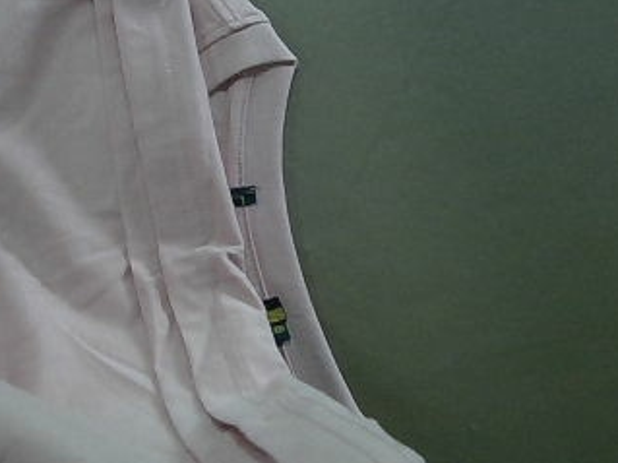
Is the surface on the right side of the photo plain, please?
Yes, the surface on the right is plain.
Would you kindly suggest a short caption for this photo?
Pale pink garment on a green surface
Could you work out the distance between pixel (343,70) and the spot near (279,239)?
74 millimetres.
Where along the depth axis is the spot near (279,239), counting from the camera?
350 millimetres.
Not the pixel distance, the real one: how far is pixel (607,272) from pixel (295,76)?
142 millimetres.
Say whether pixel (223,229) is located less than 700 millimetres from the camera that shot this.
Yes.
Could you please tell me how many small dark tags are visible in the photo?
There are two small dark tags visible.
